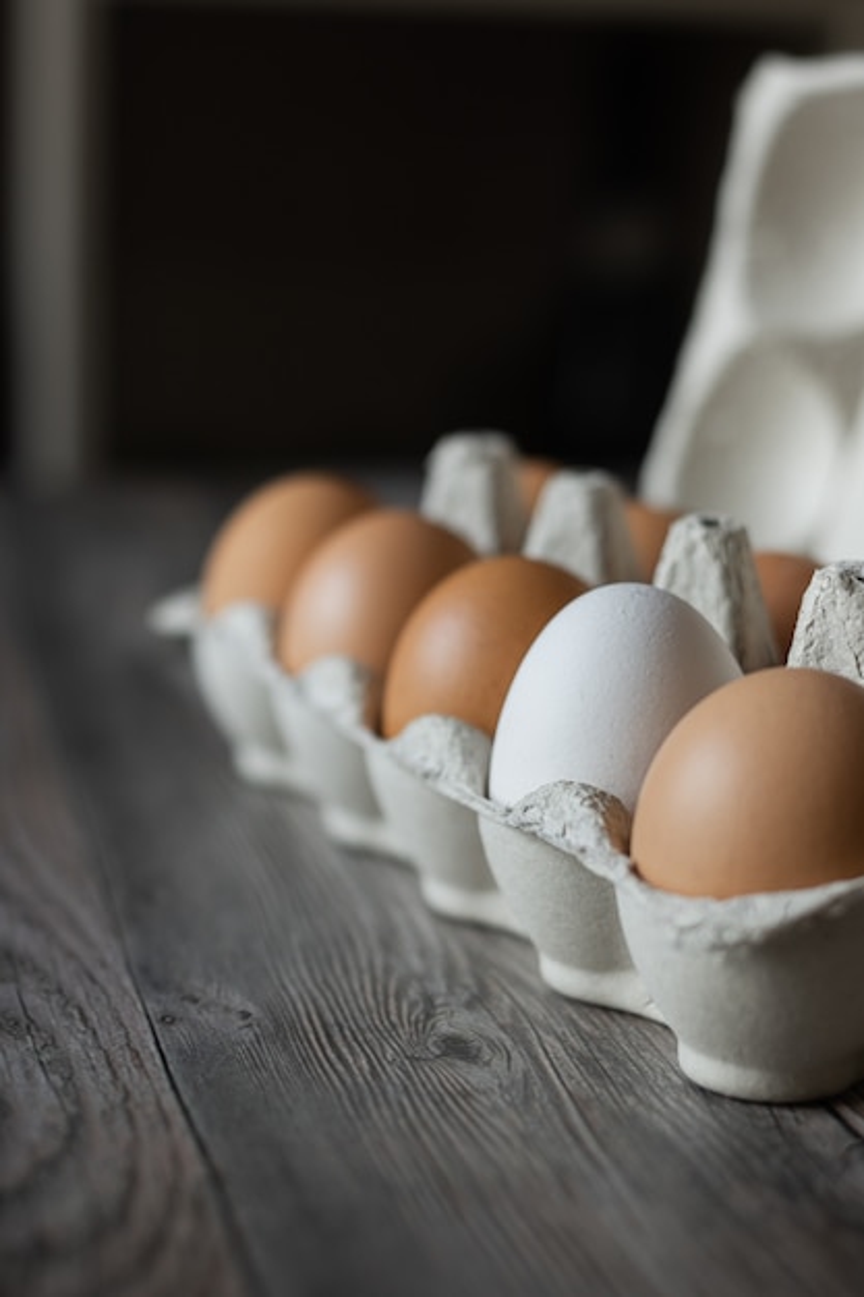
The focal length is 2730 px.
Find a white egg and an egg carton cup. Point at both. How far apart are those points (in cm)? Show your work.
White egg: at (603, 690), depth ≈ 48.2 cm
Egg carton cup: at (568, 889), depth ≈ 48.1 cm
Offset in the image plane ≈ 3.6 cm
Depth offset = 48.2 − 48.1 = 0.1 cm
Distance = √(offset in the image plane² + depth offset²) = √(3.6² + 0.1²) = 3.6 cm
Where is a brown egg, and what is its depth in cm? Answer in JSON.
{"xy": [471, 641], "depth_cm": 52.4}
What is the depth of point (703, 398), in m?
0.648
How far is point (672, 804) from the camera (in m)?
0.455
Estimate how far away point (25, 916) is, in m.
0.535
